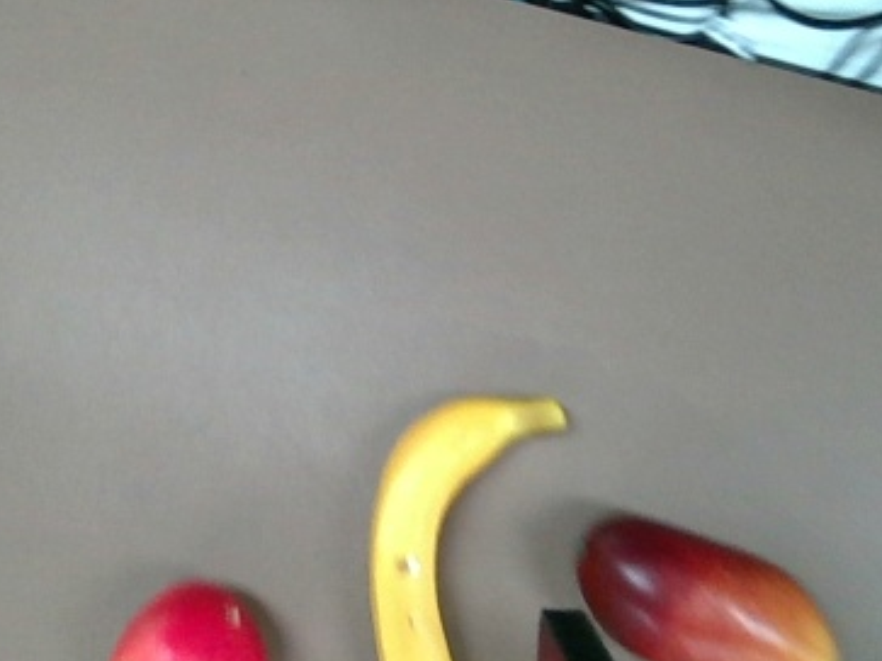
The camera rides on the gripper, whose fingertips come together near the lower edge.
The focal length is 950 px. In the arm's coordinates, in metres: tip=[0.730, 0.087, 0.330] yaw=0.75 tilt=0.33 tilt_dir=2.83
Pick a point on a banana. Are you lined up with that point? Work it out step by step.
Banana: pixel (426, 574)
Spot straight below the gripper: (405, 550)
Gap right in the picture ~ 0.010 m
Gap up in the picture ~ -0.012 m
Picture right, in the arm's axes = (cos(yaw), sin(yaw)) = (cos(0.75), sin(0.75)) = (0.732, 0.682)
Picture up, in the arm's axes = (-sin(yaw), cos(yaw)) = (-0.682, 0.732)
Move = gap right * picture right + gap up * picture up = 0.010 * (0.732, 0.682) + (-0.012) * (-0.682, 0.732) = (0.016, -0.002) m
Goal = tip + move = (0.730, 0.087) + (0.016, -0.002) = (0.746, 0.085) m
Length of the move = sqrt(0.016**2 + (-0.002)**2) = 0.016 m
Lined up (within 0.02 m)? 0.016 < 0.02, so yes
